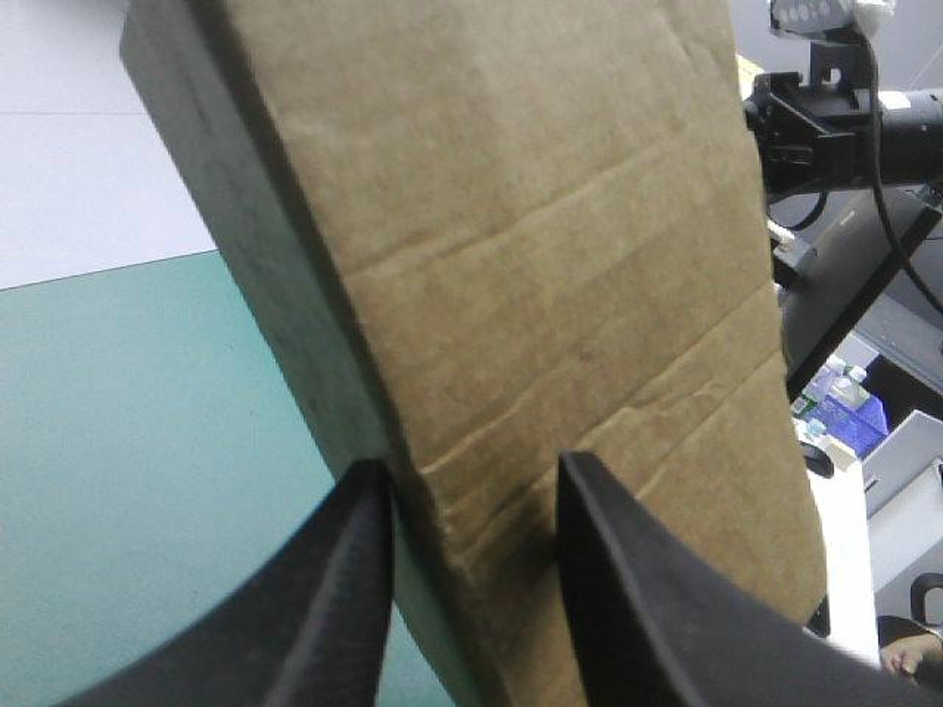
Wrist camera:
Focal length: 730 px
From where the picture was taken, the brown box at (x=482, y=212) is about 4.4 in away.
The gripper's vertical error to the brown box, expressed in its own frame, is 1.9 in up.
